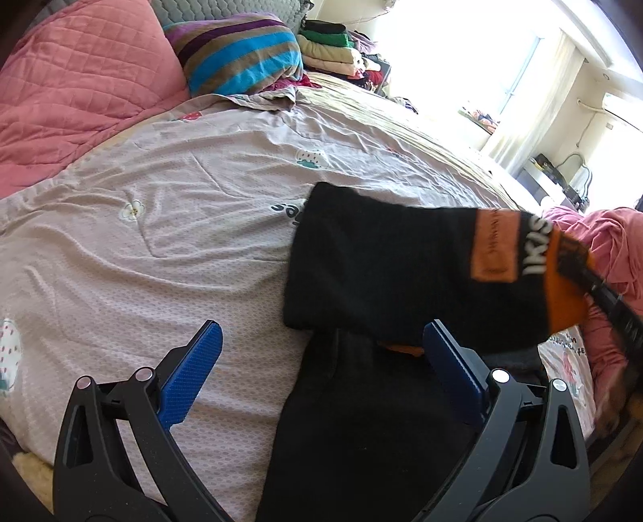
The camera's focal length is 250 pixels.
Looking at this photo, what's the depth of the striped pillow at [241, 52]? In mm, please.
Answer: 469 millimeters
Range to the black sweater at [361, 422]? In mm, please.
Answer: 150 millimeters
What's the distance to the pale pink printed bedsheet at [140, 249] from the camera position? In mm, please.
Answer: 197 millimeters
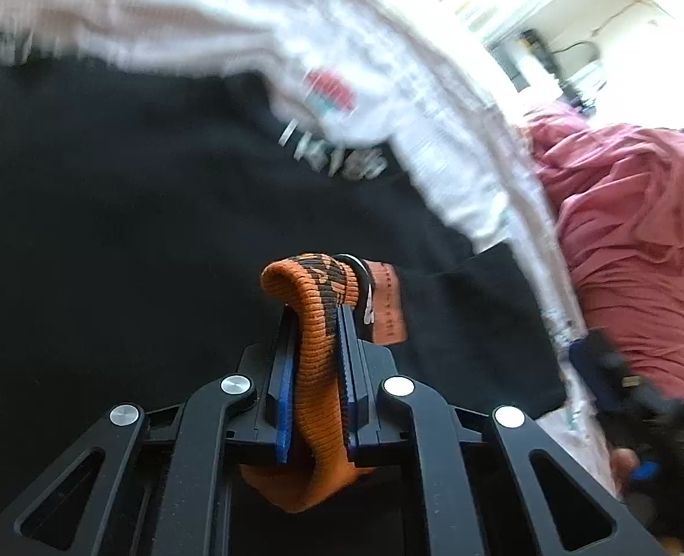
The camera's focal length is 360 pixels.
Looking at this photo, what's the depth of the spot at pixel [360, 153]? In mm, please.
Answer: 257 millimeters
Range to the spot at pixel [329, 490]? In mm, please.
Answer: 106 millimeters
What's the distance to the spot at pixel [579, 211] from the camera position? In mm, please.
Answer: 602 millimeters
